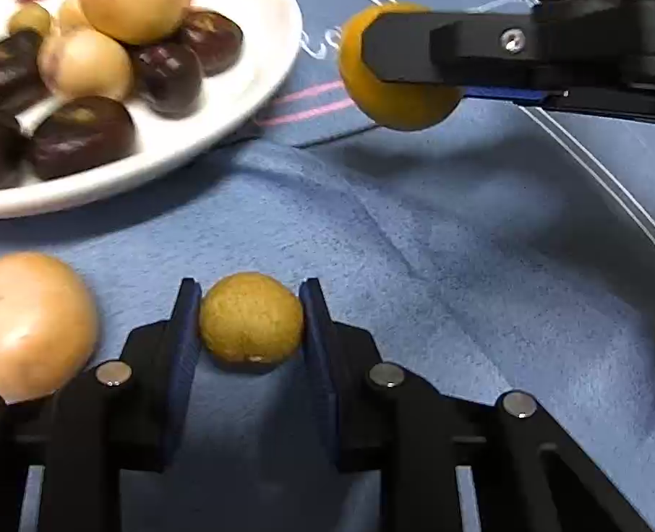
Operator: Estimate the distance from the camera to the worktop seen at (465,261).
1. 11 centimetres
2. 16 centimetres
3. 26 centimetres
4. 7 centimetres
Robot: 2
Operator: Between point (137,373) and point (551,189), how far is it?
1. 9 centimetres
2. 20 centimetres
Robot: 2
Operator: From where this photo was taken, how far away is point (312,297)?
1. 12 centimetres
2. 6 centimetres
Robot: 1
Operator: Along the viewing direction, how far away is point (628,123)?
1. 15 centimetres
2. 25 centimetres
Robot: 2
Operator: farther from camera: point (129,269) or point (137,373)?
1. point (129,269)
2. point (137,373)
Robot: 1
